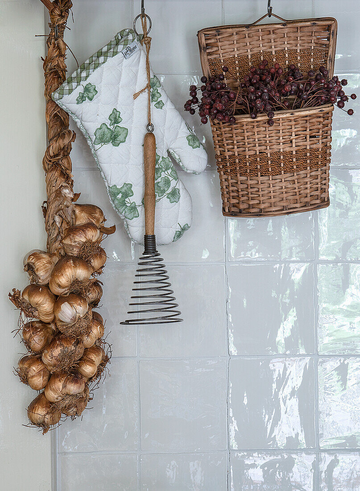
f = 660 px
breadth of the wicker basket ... 170 millimetres
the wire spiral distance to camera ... 1004 millimetres
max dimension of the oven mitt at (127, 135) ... 295 millimetres
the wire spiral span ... 134 millimetres
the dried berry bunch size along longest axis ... 221 millimetres
